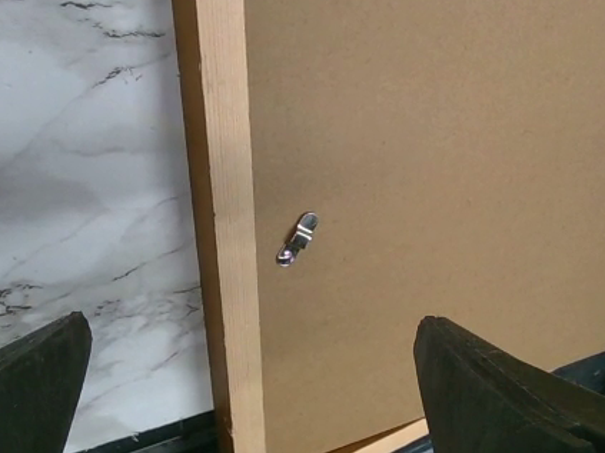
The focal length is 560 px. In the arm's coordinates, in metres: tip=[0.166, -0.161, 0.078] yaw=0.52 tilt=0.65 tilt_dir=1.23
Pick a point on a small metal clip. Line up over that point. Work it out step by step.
Small metal clip: at (301, 237)
Where the gripper would land: (167, 239)
Offset right in the picture ≈ 0.048 m
Offset up in the picture ≈ -0.006 m
Picture right, in the arm's axes = (cos(yaw), sin(yaw)) = (cos(0.52), sin(0.52)) = (0.868, 0.497)
Picture up, in the arm's axes = (-sin(yaw), cos(yaw)) = (-0.497, 0.868)
Move = offset right × picture right + offset up × picture up = 0.048 × (0.868, 0.497) + (-0.006) × (-0.497, 0.868) = (0.045, 0.019) m
Target = tip + move = (0.166, -0.161) + (0.045, 0.019) = (0.211, -0.142) m
Length of the move = √(0.045² + 0.019²) = 0.049 m
Lined up before the move (within 0.02 m)? 0.049 ≥ 0.02, so no
